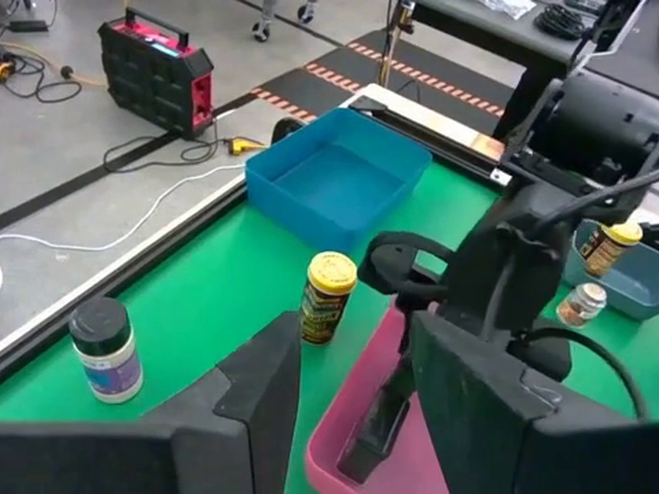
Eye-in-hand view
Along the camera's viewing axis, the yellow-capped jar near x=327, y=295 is 1.4 feet out.
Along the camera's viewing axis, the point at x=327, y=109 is 8.5 feet out.
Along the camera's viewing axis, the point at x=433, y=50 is 11.2 feet out.
